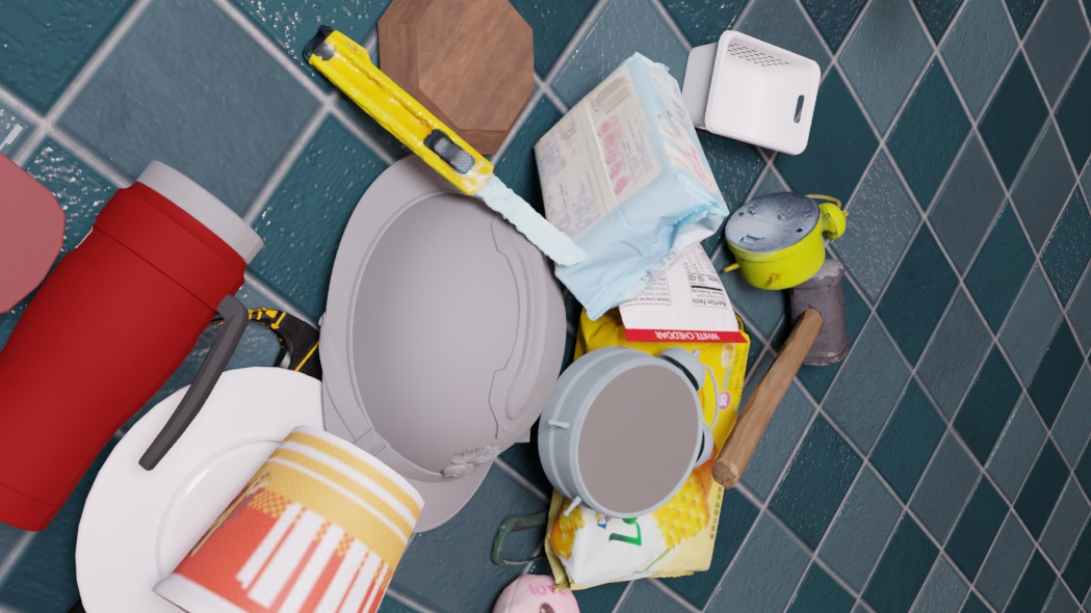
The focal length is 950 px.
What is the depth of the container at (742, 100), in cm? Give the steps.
Endpoints: (685, 70), (815, 108)
True size ≈ 11.5 cm
Apparent size = √((815 - 685)² + (108 - 70)²) = 135 px
Distance from the camera = focal length × true size / apparent size = 950 × 11.5 / 135 = 80.9 cm
